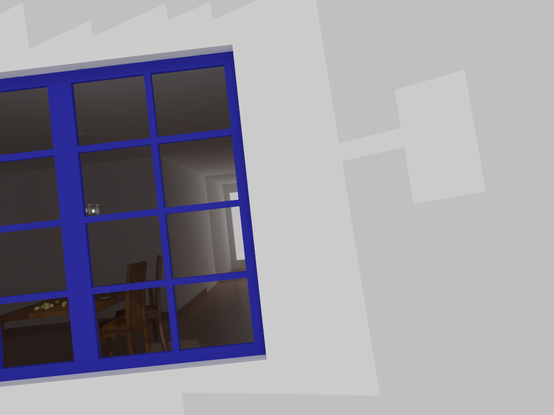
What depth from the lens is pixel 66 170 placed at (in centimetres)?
227

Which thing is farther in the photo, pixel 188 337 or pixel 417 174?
pixel 188 337

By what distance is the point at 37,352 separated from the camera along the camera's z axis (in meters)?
5.98

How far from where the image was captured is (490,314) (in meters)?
2.12

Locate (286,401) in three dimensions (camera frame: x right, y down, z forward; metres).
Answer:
(0.04, 0.86, 2.14)

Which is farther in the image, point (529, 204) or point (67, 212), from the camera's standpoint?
point (67, 212)

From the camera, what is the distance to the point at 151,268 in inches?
291

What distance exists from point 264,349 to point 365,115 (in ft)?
3.82

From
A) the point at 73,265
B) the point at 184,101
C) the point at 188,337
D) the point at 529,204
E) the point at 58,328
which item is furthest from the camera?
the point at 58,328

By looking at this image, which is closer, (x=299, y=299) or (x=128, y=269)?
(x=299, y=299)

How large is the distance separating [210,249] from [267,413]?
8.79 metres

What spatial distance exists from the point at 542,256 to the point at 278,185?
1211 millimetres

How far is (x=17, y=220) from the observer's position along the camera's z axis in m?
7.48

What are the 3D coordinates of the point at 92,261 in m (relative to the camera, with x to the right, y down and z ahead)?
(-2.85, 0.84, 7.43)

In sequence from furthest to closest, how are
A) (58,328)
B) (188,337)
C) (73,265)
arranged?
(58,328) → (188,337) → (73,265)

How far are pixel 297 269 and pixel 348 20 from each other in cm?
115

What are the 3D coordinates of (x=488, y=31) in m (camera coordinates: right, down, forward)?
(0.94, -0.79, 2.14)

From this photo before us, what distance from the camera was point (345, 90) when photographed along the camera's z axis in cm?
216

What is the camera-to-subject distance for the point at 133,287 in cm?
225

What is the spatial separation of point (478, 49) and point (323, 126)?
0.77 meters

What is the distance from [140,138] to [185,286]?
9.98 ft

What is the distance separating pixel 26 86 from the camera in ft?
7.50

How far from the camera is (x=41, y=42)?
7.22 ft
